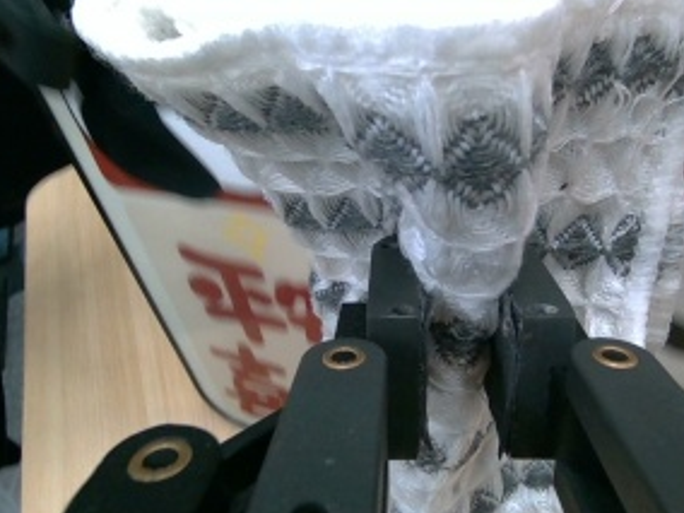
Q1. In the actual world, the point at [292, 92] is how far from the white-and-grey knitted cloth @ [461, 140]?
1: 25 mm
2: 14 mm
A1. 1

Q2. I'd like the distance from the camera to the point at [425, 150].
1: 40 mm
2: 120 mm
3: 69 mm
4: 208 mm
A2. 3

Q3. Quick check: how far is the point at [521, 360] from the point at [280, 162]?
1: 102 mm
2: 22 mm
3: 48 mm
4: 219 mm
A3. 3

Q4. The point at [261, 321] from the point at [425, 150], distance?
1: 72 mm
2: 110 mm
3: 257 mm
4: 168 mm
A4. 4

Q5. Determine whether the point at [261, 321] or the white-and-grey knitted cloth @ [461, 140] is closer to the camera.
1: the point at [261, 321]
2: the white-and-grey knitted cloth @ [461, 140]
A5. 2

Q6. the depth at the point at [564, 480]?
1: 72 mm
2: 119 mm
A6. 1

